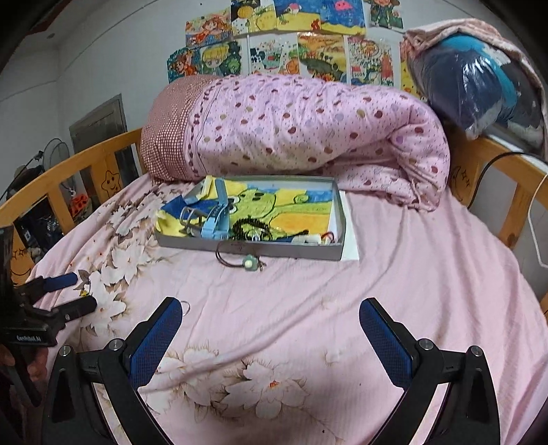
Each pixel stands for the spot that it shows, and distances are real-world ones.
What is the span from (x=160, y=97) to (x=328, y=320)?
2.848 feet

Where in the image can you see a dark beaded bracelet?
(248,227)

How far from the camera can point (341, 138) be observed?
0.422 metres

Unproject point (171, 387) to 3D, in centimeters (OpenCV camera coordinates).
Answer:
(-11.2, 17.7, 15.8)

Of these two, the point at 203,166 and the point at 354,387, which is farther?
the point at 203,166

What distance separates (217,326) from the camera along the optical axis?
235 millimetres

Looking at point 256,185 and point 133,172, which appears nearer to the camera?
point 256,185

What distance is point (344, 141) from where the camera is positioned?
1.401ft

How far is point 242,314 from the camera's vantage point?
24.9 cm

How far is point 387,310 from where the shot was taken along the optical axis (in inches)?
8.64

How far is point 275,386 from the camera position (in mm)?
164

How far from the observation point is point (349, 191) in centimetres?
51.5

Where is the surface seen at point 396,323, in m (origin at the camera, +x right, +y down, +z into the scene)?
(0.056, 0.045, 0.077)

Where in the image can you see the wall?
(153, 47)

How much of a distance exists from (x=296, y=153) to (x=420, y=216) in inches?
12.37

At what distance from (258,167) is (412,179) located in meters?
0.383

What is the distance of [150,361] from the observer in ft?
0.204

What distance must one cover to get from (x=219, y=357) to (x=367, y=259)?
9.89 inches

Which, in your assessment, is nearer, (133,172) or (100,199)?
(100,199)
